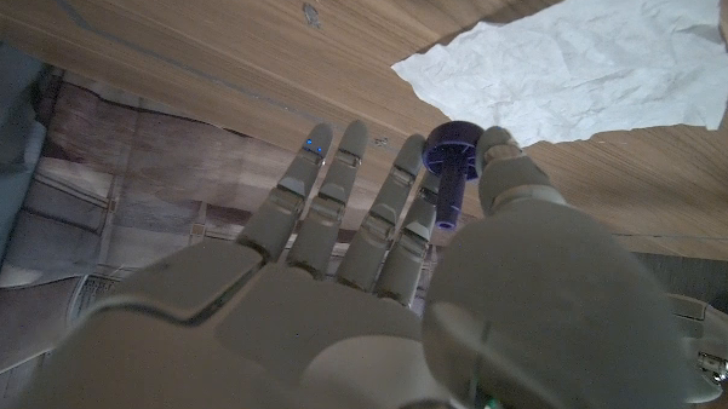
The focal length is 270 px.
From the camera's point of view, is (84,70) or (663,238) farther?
(663,238)

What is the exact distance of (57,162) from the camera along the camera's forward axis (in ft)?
1.73

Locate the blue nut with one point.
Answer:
(451, 157)

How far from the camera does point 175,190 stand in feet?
1.99

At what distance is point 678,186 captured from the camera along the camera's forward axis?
0.35m

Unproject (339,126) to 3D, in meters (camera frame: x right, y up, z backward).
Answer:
(-0.040, 0.119, -0.453)

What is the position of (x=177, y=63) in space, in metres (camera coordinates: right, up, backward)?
(-0.263, 0.183, -0.387)

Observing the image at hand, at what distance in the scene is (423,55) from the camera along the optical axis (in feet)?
0.79

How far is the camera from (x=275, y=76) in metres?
0.35

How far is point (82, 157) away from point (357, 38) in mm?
658

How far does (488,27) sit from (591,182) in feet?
1.11

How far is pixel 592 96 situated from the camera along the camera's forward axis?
9.35 inches

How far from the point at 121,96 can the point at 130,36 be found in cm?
32.4

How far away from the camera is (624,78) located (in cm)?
20.9

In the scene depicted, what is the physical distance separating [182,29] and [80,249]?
53.7 cm

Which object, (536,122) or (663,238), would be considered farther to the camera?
(663,238)

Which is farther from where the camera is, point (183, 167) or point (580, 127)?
point (183, 167)

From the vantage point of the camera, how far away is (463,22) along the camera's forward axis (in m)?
0.20
